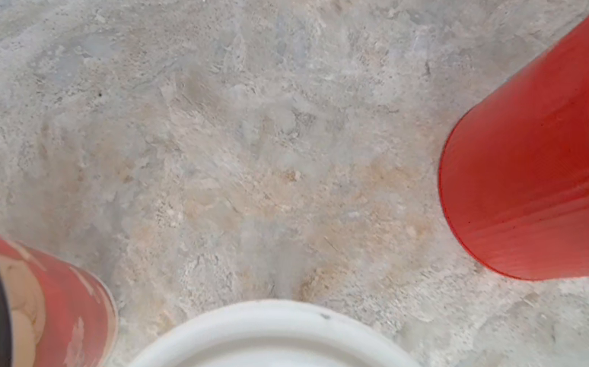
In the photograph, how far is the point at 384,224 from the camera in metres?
0.299

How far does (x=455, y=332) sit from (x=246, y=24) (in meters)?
0.211

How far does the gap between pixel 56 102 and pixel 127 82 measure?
4.2 centimetres

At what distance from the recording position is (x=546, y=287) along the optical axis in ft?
0.978

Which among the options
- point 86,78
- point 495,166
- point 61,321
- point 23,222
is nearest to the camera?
point 61,321

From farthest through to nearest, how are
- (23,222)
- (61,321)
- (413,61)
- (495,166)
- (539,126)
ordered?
(413,61) → (23,222) → (495,166) → (539,126) → (61,321)

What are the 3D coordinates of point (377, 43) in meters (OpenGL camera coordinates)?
(0.051, 0.080, -0.327)

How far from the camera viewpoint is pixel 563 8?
345mm

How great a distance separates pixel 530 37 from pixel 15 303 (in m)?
0.328

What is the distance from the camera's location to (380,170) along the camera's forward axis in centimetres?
30.7

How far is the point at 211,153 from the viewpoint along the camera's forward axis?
0.301m

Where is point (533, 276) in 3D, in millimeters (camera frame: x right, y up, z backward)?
(132, -49, -283)

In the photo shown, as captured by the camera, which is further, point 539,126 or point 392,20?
point 392,20

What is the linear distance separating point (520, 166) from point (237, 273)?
0.511ft

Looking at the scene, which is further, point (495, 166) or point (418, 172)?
point (418, 172)

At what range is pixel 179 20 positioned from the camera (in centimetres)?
31.7

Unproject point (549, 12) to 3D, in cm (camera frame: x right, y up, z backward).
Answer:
(16.5, 10.3, -34.4)

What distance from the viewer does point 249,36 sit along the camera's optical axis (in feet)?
1.048

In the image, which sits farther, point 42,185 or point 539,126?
point 42,185

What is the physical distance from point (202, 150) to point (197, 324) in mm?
207

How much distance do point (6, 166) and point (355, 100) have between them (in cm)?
20.6

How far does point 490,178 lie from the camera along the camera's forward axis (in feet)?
0.801

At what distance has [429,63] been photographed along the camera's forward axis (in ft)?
1.075
